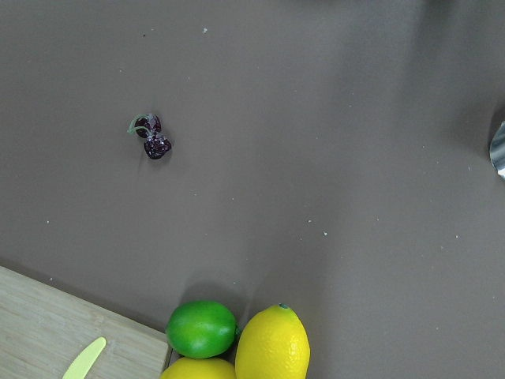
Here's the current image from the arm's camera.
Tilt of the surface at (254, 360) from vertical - 70°
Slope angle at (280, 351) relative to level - 21°
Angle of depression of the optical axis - 77°
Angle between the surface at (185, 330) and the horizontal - 13°
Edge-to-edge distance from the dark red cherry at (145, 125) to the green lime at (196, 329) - 0.175 m
